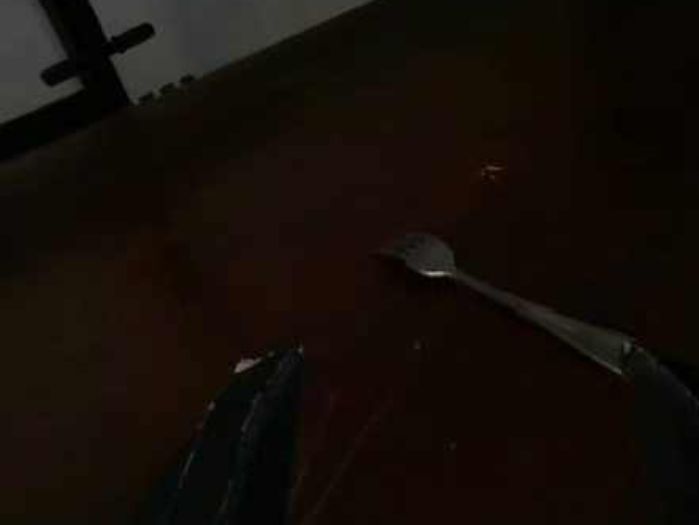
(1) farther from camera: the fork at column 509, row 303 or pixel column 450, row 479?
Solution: fork at column 509, row 303
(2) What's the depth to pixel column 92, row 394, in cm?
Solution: 29.2
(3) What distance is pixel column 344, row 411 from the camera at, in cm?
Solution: 25.7
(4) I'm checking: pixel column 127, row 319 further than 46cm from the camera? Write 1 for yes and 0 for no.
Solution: 0
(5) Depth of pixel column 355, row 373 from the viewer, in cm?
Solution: 27.4
